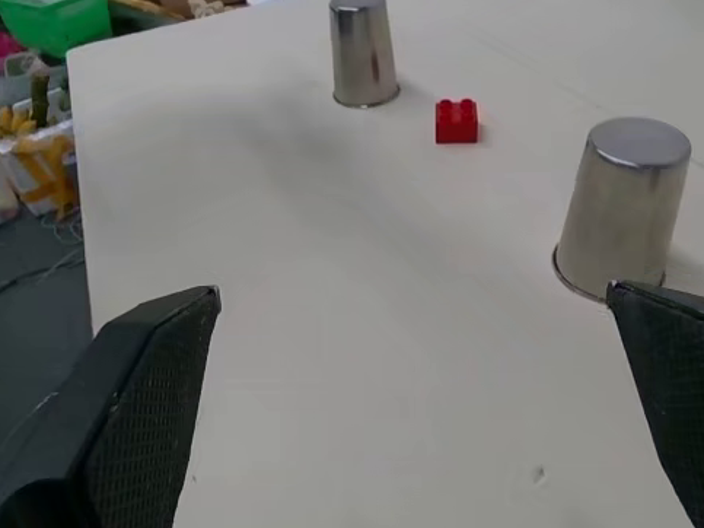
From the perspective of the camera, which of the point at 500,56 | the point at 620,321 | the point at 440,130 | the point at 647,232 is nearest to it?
the point at 620,321

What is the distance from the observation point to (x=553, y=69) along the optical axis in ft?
1.589

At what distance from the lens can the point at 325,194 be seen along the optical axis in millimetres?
387

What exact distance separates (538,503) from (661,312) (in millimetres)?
151

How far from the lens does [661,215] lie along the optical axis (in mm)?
258

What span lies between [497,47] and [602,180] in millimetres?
310

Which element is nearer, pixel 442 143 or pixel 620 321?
pixel 620 321

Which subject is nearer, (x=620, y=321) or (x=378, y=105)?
(x=620, y=321)

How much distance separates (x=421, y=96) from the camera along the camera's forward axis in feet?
1.545

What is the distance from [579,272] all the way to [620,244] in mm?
28

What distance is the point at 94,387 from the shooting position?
0.066 metres

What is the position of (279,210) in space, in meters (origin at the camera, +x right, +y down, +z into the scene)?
(-0.048, -0.035, 0.377)

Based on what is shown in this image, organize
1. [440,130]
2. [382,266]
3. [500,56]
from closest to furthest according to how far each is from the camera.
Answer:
[382,266] < [440,130] < [500,56]

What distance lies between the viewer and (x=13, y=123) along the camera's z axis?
153.1 centimetres

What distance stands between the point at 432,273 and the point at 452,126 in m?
0.136

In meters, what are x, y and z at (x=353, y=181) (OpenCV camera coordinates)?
(0.001, -0.057, 0.394)

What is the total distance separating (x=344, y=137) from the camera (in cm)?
43.8

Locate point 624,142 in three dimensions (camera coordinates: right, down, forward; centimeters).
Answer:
(12.3, -5.5, 25.6)

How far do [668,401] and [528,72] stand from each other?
17.79 inches

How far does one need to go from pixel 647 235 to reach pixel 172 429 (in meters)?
0.248

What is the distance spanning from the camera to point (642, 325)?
0.304 ft

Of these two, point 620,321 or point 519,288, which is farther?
point 519,288

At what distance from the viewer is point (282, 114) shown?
18.69 inches
